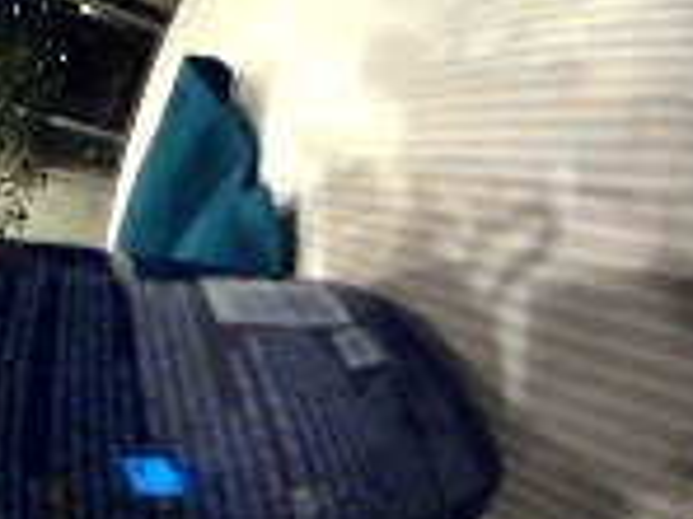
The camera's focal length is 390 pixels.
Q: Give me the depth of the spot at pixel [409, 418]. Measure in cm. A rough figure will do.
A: 9 cm.
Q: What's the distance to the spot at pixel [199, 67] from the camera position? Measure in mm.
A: 228 mm.
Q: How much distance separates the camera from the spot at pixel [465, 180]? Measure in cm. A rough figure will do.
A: 12 cm.
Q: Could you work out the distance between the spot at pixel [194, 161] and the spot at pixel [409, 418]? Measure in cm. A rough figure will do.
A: 22 cm.
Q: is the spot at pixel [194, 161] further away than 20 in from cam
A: No.
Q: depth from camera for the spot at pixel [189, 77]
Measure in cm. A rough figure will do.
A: 23 cm.
